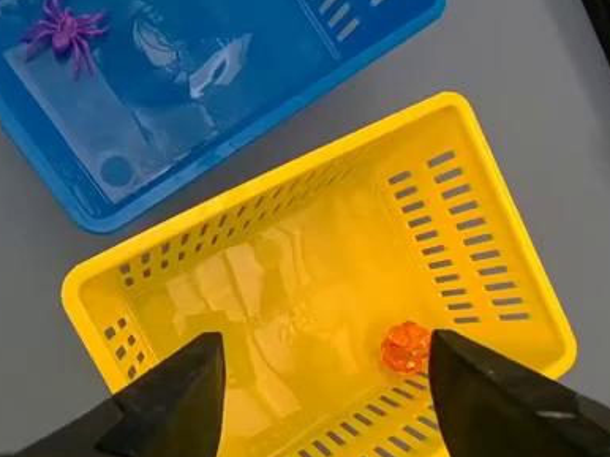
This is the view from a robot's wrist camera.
Q1. What is the fingertip distance to the purple spider? Round it. Answer in a sentence.
A1. Right now, the purple spider is 17 centimetres from the gripper tips.

Q2. What is the fingertip distance to the yellow tray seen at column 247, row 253? Round it. Answer in a sentence.
A2. Right now, the yellow tray is 11 centimetres from the gripper tips.

